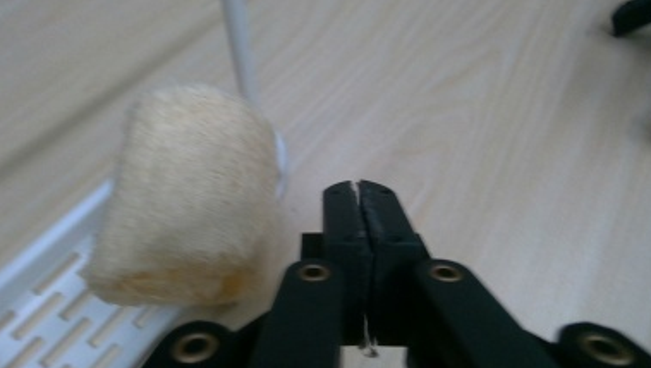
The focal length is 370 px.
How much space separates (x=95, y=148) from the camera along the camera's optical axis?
19.9cm

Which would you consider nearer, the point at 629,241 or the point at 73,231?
the point at 73,231

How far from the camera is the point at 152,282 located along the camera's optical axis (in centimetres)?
13.2

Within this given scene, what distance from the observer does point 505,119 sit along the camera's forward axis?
230 mm

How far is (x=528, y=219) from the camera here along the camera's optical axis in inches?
7.76

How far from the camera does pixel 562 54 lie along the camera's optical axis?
0.870 feet

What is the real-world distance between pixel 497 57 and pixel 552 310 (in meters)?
0.169

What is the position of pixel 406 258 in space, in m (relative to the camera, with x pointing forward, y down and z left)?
(0.078, 0.016, -0.017)

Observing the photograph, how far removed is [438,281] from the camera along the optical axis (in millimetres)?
69

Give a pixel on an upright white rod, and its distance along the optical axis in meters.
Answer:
(239, 35), 0.142 meters

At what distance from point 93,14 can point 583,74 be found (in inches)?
13.16

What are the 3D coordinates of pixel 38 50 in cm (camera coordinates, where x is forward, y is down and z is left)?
(23.0, -8.3, 17.9)

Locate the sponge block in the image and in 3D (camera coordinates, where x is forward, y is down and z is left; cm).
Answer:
[189,196], at (13.2, 0.5, 4.8)

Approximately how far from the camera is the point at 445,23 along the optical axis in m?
0.271

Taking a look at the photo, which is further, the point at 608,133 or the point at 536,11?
the point at 536,11

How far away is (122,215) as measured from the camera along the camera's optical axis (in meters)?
0.127

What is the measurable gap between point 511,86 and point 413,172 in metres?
0.101

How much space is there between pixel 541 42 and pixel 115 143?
290 millimetres
